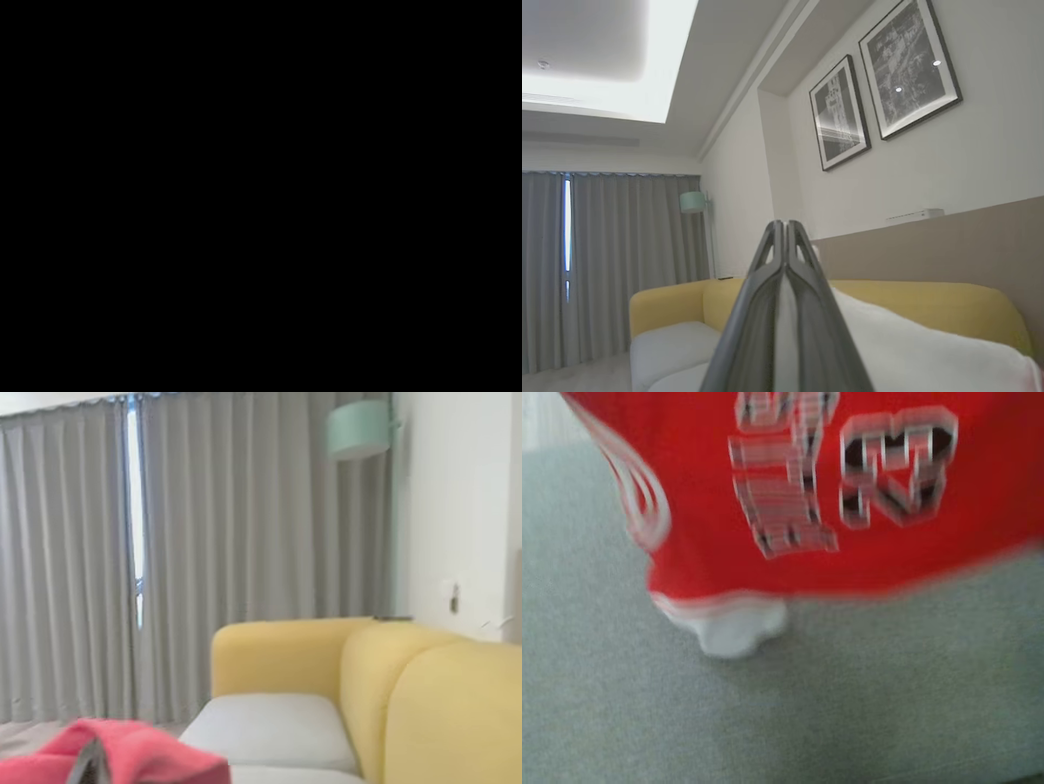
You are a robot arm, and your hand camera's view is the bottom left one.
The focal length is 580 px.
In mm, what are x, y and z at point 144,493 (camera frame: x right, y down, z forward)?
(-709, -578, 3672)

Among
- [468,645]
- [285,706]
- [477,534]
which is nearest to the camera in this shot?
[468,645]

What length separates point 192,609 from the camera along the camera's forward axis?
11.934ft

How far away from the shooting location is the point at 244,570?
3.62 m

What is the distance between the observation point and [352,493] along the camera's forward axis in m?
3.59

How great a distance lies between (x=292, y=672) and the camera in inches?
106.11

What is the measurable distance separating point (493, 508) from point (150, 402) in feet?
8.05

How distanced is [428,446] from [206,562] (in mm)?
1427

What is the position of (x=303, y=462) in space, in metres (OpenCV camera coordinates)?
(0.214, -0.682, 3.616)

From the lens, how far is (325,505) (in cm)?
360.2

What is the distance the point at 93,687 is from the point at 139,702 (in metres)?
0.33

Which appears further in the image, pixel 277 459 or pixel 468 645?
pixel 277 459

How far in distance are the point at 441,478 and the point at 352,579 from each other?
1209 millimetres

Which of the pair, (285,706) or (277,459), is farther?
(277,459)

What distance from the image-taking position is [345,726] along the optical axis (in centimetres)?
213.3

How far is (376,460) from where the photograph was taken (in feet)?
11.78

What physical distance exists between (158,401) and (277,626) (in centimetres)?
171.3

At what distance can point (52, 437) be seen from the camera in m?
3.72

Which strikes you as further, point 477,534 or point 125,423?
point 125,423

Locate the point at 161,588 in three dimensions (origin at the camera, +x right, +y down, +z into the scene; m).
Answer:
(-0.610, -0.010, 3.654)

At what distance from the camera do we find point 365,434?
3.05m

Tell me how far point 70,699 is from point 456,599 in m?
2.50

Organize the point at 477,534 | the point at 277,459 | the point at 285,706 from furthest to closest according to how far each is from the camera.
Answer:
the point at 277,459, the point at 285,706, the point at 477,534
